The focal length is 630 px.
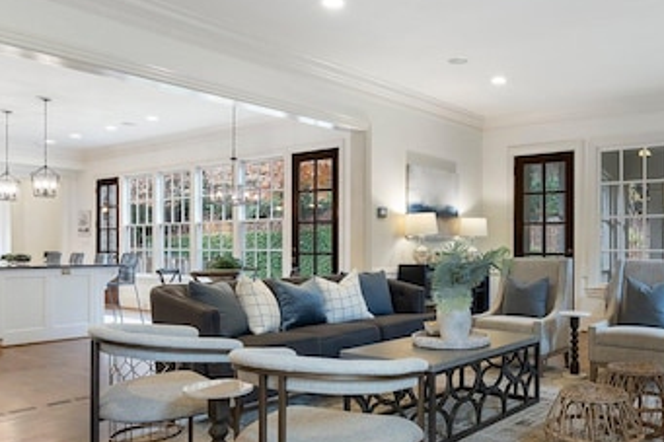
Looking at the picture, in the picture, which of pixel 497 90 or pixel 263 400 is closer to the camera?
pixel 263 400

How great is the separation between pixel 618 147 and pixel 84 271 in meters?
6.35

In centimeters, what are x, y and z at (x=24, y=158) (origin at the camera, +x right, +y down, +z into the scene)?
(-479, -92, 1114)

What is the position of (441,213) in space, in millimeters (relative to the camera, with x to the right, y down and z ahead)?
(1348, -90, 7575)

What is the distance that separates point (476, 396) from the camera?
3.92m

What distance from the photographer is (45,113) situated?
876 cm

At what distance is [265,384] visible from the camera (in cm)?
177

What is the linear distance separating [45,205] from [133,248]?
2.06 m

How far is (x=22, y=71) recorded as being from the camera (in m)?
6.90

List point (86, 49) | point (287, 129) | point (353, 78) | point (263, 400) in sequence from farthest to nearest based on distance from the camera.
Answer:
point (287, 129) > point (353, 78) > point (86, 49) > point (263, 400)

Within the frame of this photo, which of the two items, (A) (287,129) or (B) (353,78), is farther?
(A) (287,129)

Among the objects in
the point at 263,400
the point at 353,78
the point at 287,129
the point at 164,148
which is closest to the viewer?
the point at 263,400

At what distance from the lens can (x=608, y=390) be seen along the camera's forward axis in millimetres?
2709

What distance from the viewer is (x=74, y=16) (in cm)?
457

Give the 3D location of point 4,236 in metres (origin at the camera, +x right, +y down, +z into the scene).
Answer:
(-5.47, 0.34, 11.83)

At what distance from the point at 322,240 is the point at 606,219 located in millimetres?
3468

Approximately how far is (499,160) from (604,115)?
147 centimetres

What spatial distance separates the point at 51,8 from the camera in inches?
176

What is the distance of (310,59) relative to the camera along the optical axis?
591 centimetres

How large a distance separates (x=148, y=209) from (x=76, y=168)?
189 centimetres

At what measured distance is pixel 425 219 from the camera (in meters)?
6.93

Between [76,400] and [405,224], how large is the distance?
3768 millimetres
